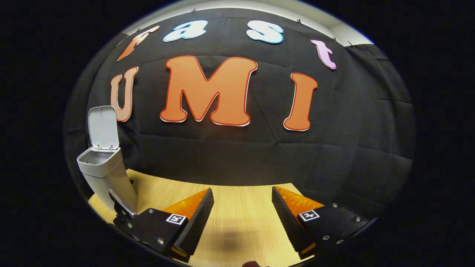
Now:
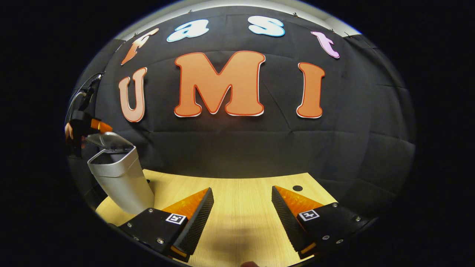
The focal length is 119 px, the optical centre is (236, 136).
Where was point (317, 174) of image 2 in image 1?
[300, 185]
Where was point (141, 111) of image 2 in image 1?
[128, 112]
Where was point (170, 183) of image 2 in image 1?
[154, 185]
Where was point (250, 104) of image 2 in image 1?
[236, 113]
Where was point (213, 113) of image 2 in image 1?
[198, 120]
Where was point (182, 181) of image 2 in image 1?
[165, 185]
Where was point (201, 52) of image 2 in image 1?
[193, 56]
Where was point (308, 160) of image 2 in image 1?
[292, 171]
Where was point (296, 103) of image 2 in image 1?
[284, 115]
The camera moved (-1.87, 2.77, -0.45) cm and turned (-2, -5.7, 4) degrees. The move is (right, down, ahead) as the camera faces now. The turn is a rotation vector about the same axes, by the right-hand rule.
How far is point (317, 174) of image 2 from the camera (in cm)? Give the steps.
Match in image 1: (300, 185)
Lens distortion: too large to triangulate
Estimated depth ≈ 65.7 cm
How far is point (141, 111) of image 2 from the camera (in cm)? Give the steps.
Match in image 1: (128, 112)
Lens distortion: too large to triangulate
Estimated depth ≈ 44.2 cm
